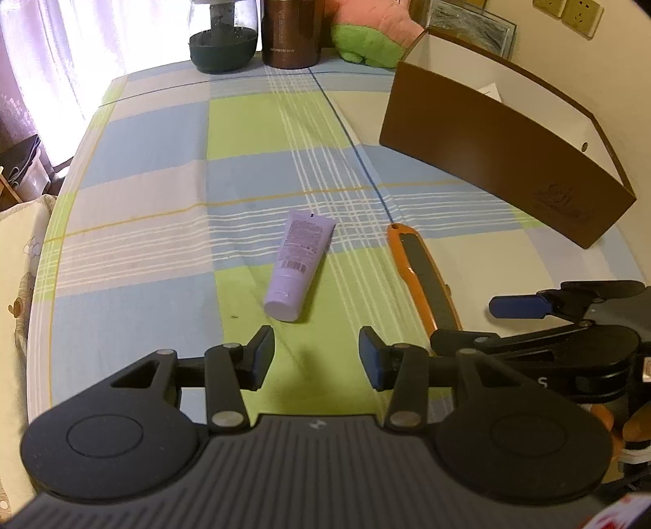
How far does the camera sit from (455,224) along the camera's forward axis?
30.2cm

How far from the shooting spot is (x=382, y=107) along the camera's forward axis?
1.351ft

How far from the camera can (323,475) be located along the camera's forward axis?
45 mm

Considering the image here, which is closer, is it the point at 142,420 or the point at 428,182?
the point at 142,420

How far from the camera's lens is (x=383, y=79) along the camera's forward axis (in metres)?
0.467

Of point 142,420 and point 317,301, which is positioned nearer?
point 142,420

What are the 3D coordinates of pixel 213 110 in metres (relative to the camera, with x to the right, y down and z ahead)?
(-0.145, -0.208, 0.375)

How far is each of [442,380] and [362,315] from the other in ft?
0.495

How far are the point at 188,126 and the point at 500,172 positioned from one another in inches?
15.73

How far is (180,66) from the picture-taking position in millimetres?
455

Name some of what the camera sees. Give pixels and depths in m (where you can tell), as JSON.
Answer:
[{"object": "brown canister", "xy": [291, 34], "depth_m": 0.409}, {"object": "brown cardboard box", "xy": [500, 159], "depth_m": 0.289}, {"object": "orange utility knife", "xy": [423, 279], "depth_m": 0.246}, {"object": "lilac tube", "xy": [300, 265], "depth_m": 0.232}, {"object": "dark glass jar", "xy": [223, 36]}]

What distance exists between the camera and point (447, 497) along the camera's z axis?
0.036m

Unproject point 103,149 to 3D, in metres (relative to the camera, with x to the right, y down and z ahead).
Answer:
(-0.293, -0.150, 0.322)

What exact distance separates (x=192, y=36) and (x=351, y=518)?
598mm

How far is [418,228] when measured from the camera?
0.963 feet

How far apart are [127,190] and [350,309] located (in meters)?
0.270

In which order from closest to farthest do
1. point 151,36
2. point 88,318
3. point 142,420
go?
point 142,420, point 88,318, point 151,36

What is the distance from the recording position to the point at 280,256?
239mm
